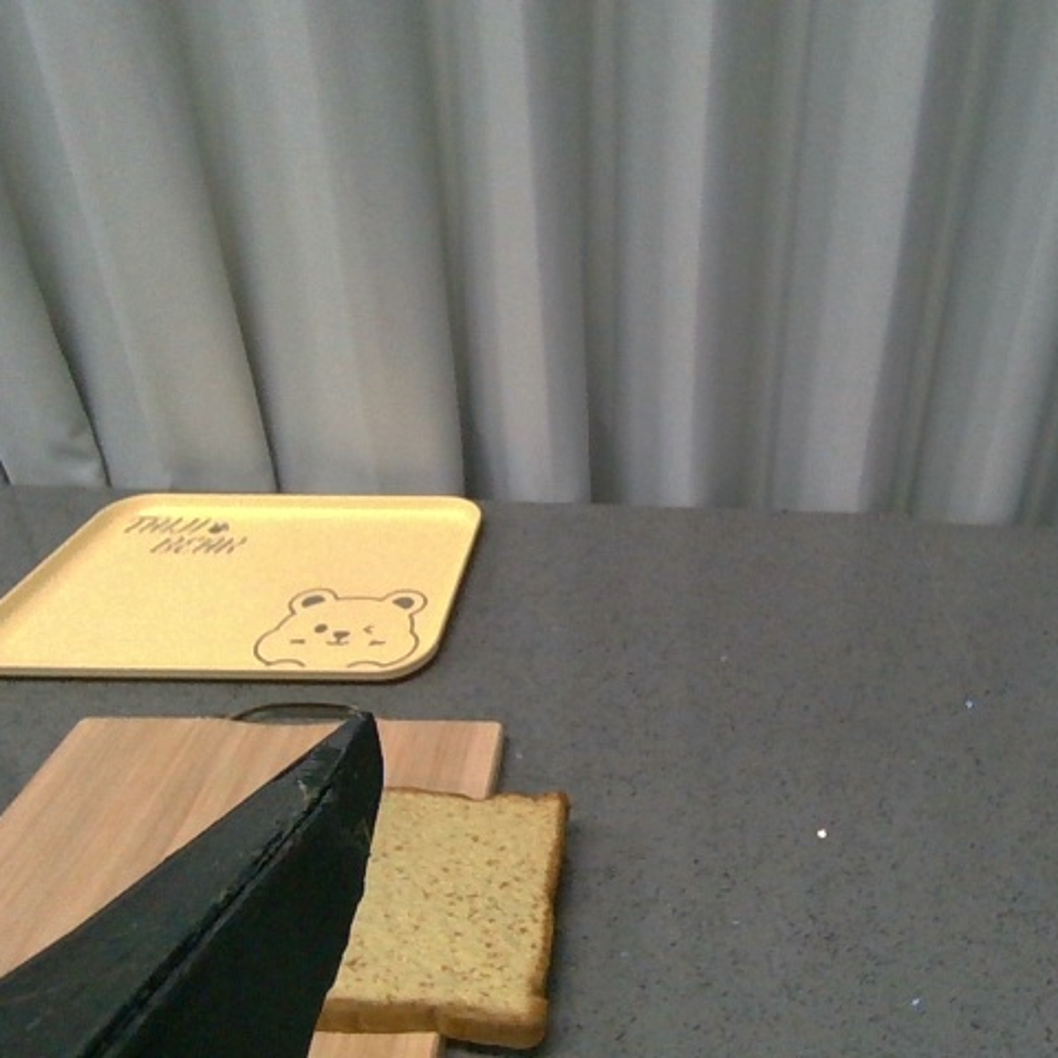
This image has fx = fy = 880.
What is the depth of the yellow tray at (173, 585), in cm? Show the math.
True span ~ 31.7 cm
Opposite edges: (19, 584), (458, 590)
Span in pixels = sqrt((458 - 19)**2 + (590 - 584)**2) = 439 px
Distance = focal length * true span / span in pixels = 880 * 31.7 / 439 = 63.5 cm
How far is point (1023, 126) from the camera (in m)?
0.622
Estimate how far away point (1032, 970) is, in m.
0.380
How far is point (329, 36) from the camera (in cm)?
57.3
